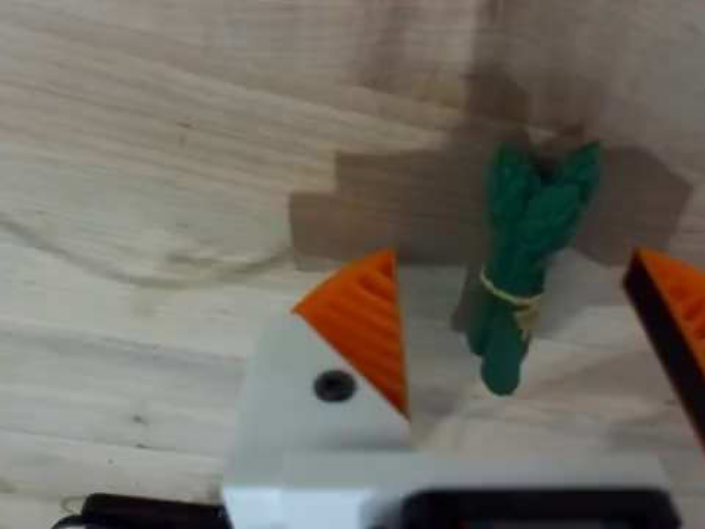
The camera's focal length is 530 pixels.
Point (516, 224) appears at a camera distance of 18 centimeters.
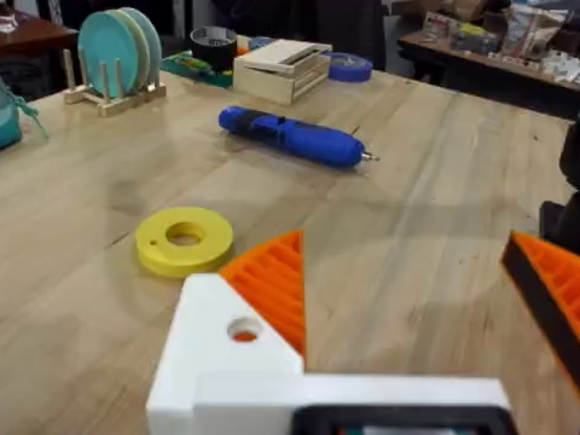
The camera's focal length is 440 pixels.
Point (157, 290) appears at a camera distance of 38 centimeters.
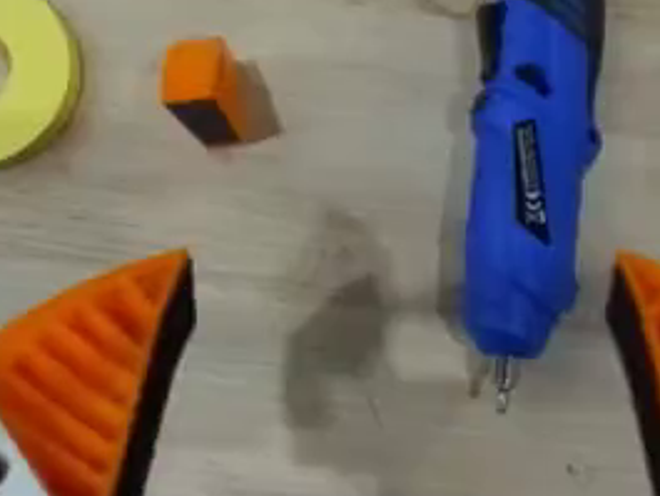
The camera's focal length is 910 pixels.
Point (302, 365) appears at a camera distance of 41 centimeters.
